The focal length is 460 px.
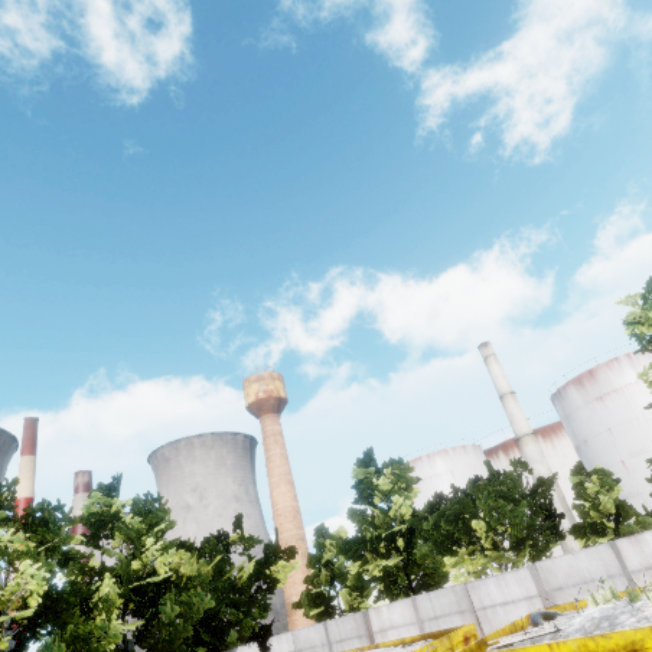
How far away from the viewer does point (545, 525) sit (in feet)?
61.0

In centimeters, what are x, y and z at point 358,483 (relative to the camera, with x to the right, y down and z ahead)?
(196, 905, 2563)

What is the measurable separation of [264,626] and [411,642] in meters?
12.7

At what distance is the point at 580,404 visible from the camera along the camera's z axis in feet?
139

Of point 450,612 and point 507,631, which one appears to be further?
point 450,612

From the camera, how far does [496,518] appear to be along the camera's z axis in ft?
62.4

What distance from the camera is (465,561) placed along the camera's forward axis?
20287mm

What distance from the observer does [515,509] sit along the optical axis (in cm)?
1764

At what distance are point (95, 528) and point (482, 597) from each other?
605 inches

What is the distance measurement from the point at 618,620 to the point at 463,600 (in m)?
10.0

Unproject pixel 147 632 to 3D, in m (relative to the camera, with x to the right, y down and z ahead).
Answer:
(-6.61, 11.63, 17.44)

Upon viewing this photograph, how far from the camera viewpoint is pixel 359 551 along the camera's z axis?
21.5 m

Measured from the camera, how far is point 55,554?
1540 centimetres

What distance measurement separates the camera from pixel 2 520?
1642 cm

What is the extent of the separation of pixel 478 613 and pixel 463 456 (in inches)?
1603

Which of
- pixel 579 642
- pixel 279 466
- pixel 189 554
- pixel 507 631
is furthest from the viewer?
pixel 279 466

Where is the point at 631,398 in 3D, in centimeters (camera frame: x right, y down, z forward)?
(2757, 670, 3909)

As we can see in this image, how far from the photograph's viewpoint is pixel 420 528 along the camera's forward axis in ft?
80.7

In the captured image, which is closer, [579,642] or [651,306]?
[579,642]

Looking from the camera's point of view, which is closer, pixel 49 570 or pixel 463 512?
pixel 49 570

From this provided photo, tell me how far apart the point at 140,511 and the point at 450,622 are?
44.7ft

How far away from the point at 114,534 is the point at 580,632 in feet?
59.7

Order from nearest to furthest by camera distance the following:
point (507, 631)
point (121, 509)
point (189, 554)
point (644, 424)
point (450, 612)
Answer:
point (507, 631), point (450, 612), point (121, 509), point (189, 554), point (644, 424)
